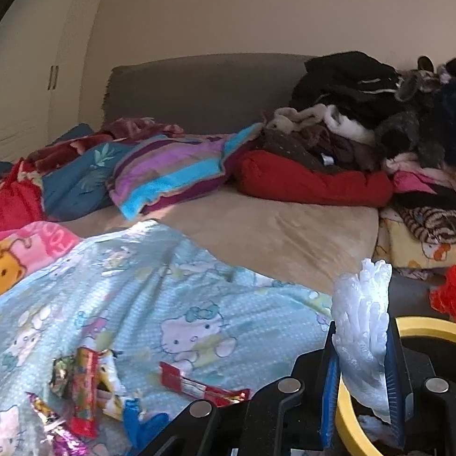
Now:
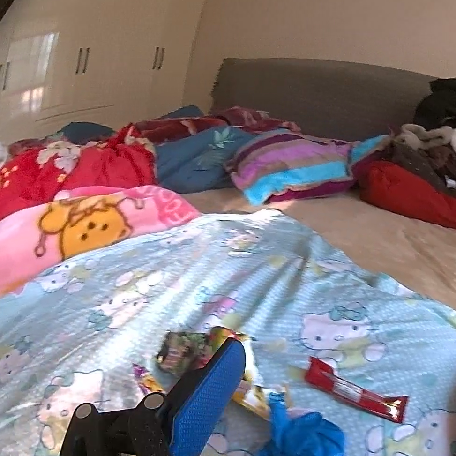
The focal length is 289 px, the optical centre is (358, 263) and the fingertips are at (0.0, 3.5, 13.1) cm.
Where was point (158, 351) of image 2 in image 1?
[50, 378]
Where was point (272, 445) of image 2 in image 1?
[134, 448]
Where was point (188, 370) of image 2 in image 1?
[65, 390]
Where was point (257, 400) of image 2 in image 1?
[116, 408]
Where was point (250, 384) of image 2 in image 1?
[111, 394]
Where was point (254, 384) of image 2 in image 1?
[114, 393]
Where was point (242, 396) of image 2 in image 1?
[102, 405]
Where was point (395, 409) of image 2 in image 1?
[239, 402]
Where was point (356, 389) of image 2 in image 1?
[200, 387]
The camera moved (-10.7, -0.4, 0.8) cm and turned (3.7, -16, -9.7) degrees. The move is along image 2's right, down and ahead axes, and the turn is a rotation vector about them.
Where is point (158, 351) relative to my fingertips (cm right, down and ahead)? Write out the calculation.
Same point in image 1: (50, 378)
Lens distortion: too large to triangulate
Depth ~ 24.4 cm
Right of the camera ~ -21.5 cm
Down from the camera ~ 9.4 cm
From the fingertips = (right, down, depth) - fingertips = (-21.5, 9.4, 24.4) - (0.0, 3.5, 13.1) = (-21.5, 5.9, 11.3) cm
Is that point where the fingertips would close? no
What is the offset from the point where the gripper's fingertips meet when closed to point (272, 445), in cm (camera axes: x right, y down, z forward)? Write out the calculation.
Same point in image 1: (134, 448)
Lens distortion: too large to triangulate
Depth ~ 19.3 cm
Right of the camera ~ -7.0 cm
Down from the camera ~ 14.9 cm
From the fingertips = (right, down, depth) - fingertips = (-7.0, 14.9, 19.3) - (0.0, 3.5, 13.1) = (-7.0, 11.4, 6.2) cm
Is that point where the fingertips would close? no
